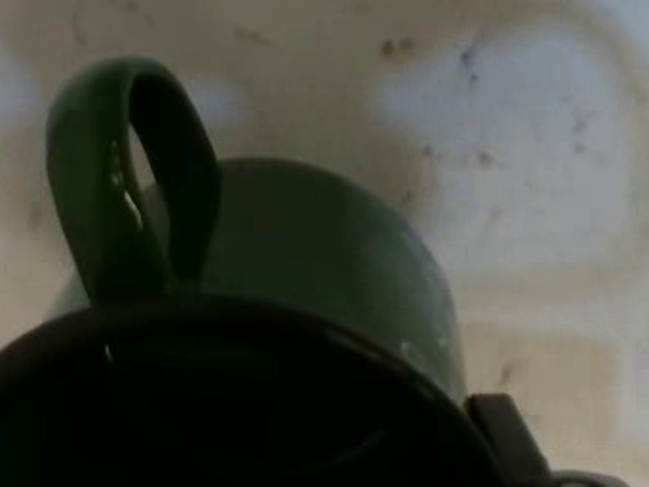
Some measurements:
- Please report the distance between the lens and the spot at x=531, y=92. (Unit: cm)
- 24 cm
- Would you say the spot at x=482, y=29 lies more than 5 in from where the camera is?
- yes
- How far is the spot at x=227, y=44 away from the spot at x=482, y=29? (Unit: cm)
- 5 cm
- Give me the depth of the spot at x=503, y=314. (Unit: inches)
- 10 in
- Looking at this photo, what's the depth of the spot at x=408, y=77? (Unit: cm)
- 25 cm
